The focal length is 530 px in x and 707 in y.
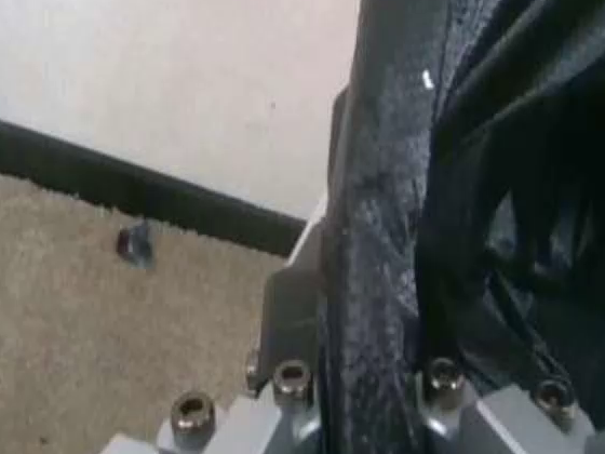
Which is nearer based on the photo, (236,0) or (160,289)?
(236,0)

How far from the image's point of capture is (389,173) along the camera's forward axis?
0.344ft

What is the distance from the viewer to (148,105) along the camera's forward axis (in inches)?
19.78

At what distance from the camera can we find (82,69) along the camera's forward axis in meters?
0.471

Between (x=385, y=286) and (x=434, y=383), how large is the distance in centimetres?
1.6

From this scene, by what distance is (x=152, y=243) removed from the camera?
0.585 m

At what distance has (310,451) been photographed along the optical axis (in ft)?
0.315

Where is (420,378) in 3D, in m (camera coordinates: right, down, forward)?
(0.022, 0.022, 0.101)

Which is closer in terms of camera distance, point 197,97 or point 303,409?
point 303,409

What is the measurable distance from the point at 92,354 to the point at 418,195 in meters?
0.471

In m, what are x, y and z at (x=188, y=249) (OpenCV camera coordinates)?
(-0.130, 0.019, 0.602)

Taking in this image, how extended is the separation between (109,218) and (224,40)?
21.4 centimetres

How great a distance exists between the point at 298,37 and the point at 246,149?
0.403 feet

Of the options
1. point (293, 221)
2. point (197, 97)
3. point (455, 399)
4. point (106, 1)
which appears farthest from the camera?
point (293, 221)

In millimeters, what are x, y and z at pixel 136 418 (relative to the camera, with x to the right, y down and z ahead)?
(-157, 136, 501)

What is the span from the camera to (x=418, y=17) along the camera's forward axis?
4.29 inches

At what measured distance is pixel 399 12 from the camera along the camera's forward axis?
0.360 ft

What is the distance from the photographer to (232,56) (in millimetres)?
471

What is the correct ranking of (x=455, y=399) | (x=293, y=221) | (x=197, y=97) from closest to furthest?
1. (x=455, y=399)
2. (x=197, y=97)
3. (x=293, y=221)

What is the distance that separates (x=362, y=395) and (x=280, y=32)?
39.1 cm

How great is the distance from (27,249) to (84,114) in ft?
0.382

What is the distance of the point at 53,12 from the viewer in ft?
1.416
